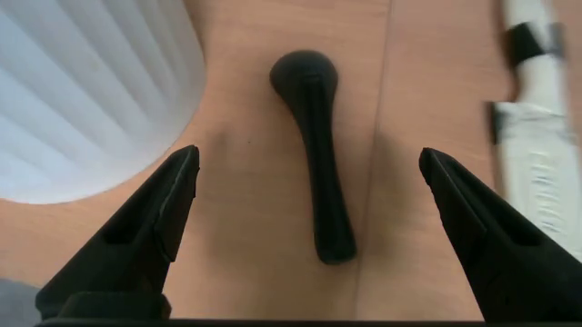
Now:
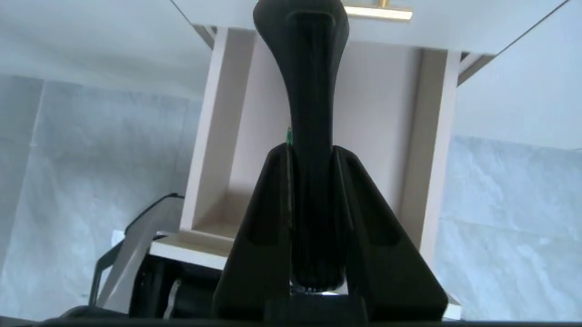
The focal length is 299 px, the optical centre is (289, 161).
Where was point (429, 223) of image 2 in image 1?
out of view
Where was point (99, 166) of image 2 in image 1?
out of view
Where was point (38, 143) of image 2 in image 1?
out of view
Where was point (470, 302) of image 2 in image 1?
out of view
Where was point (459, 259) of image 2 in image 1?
out of view
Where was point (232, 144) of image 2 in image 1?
out of view
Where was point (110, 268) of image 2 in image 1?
out of view
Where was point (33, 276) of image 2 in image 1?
out of view
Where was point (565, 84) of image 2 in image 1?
out of view
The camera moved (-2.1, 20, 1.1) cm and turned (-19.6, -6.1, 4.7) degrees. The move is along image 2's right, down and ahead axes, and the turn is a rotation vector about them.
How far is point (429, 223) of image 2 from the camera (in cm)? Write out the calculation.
In image 1: out of view, so can't triangulate
Estimated depth ≈ 42.7 cm
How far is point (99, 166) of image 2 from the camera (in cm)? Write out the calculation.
In image 1: out of view, so can't triangulate
Estimated depth ≈ 106.2 cm
